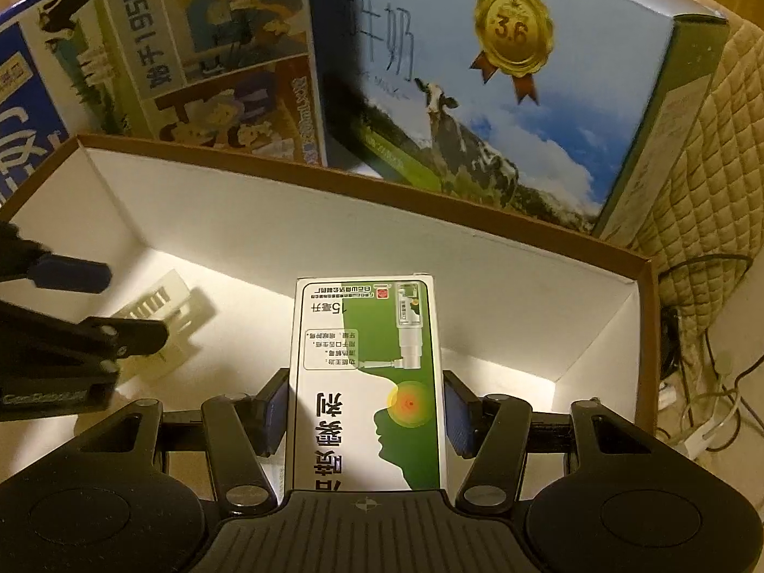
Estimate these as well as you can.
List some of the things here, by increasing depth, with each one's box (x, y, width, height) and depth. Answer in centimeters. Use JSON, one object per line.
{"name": "white plastic part", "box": [113, 270, 82, 115], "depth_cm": 24.0}
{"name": "white plastic part", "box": [658, 382, 20, 29], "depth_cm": 45.5}

